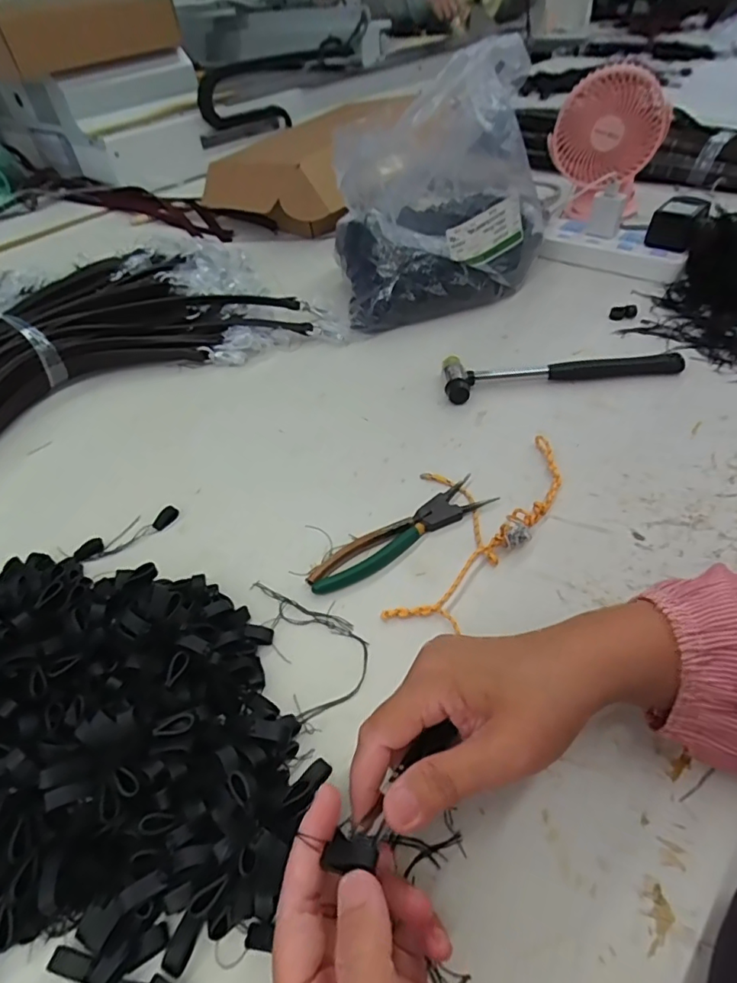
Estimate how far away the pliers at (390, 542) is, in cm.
41.1
